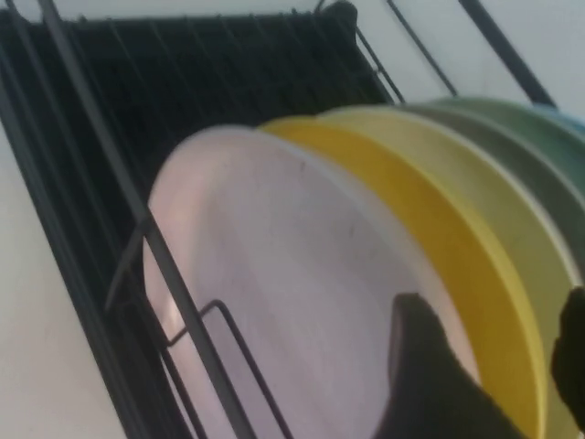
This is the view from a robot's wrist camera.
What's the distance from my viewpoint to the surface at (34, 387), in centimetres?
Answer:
28.5
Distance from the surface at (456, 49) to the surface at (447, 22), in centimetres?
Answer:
2.7
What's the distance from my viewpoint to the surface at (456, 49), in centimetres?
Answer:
49.8
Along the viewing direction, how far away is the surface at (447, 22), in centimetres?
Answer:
50.1
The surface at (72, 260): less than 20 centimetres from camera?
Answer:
nope
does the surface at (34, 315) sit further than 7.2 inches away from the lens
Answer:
yep
